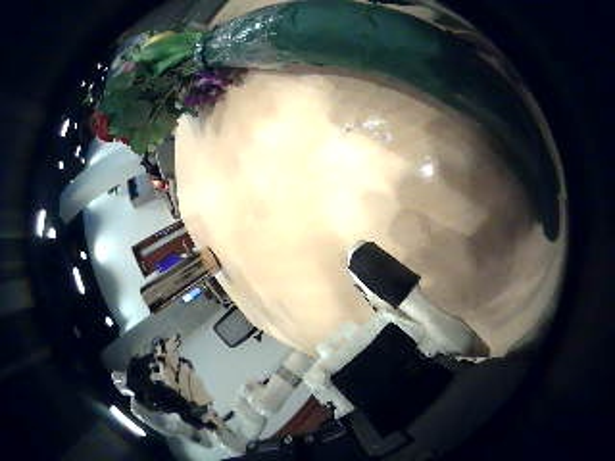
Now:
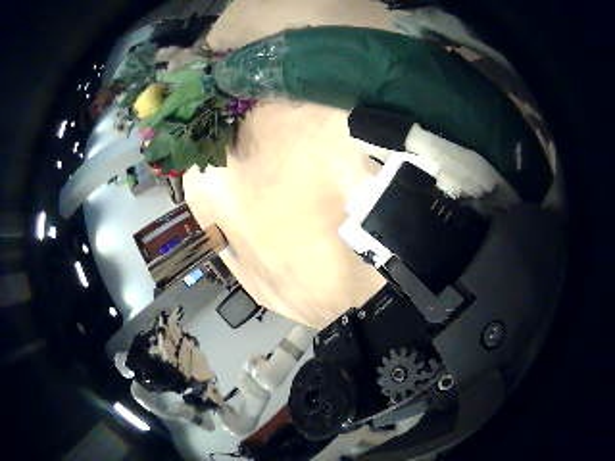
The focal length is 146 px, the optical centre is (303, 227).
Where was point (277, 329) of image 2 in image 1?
[276, 348]
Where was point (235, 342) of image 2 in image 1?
[232, 361]
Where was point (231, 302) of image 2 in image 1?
[228, 320]
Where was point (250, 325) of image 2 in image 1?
[248, 344]
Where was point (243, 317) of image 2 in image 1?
[240, 336]
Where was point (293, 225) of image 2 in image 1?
[283, 264]
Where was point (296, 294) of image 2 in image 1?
[292, 326]
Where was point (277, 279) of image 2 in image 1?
[271, 310]
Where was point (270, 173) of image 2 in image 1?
[256, 208]
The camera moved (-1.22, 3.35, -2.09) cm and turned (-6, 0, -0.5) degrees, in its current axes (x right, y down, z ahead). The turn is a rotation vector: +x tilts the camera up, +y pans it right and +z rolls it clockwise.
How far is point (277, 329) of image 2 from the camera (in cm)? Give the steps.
Match in image 1: (276, 348)
Lens distortion: too large to triangulate
Estimated depth: about 196.5 cm
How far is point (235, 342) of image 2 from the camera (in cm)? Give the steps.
Match in image 1: (232, 361)
Lens distortion: too large to triangulate
Estimated depth: about 171.5 cm
